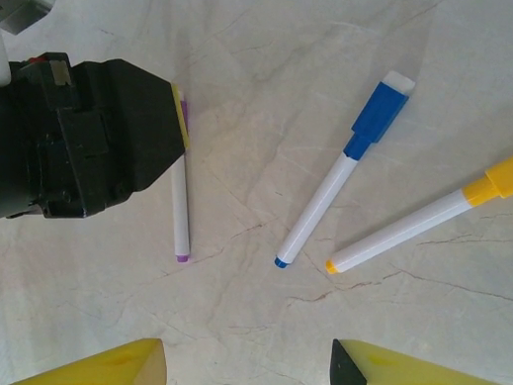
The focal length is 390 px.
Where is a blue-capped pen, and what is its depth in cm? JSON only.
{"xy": [392, 91], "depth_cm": 16.6}
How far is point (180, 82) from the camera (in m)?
0.26
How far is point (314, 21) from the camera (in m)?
0.19
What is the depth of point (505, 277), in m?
0.16
